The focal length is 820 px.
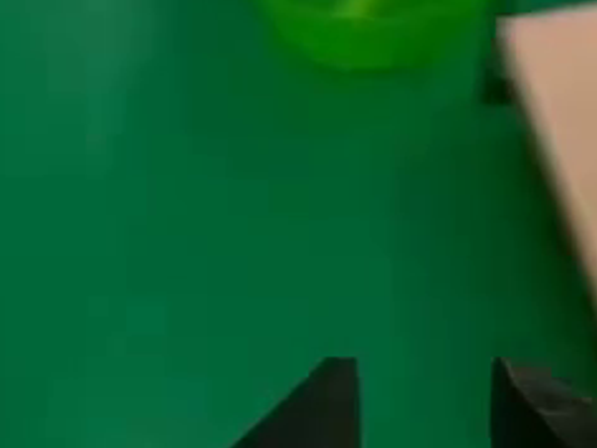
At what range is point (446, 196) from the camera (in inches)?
12.74

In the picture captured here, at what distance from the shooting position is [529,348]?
0.945 ft

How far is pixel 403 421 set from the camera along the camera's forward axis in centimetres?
27.9

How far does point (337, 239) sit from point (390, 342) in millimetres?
47

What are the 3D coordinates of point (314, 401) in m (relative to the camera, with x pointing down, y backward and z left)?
(0.019, -0.090, -0.002)

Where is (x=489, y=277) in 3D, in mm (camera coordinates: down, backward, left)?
(20, -304, -71)

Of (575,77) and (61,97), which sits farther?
(61,97)

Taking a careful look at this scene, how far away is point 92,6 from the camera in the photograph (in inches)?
15.20

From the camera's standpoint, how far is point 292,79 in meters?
0.358

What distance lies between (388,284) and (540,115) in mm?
82

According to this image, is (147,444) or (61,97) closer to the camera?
(147,444)

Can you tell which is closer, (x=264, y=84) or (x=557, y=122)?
(x=557, y=122)

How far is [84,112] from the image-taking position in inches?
14.02

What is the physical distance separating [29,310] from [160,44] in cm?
13.1

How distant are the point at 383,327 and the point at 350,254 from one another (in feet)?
0.107

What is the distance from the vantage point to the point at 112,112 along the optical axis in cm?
35.5

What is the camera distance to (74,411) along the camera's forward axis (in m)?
0.290

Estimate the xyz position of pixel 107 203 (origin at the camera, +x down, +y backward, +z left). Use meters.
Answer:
(-0.007, -0.332, 0.073)

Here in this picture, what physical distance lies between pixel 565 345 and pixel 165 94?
0.192 metres

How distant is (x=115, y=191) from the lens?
1.099ft
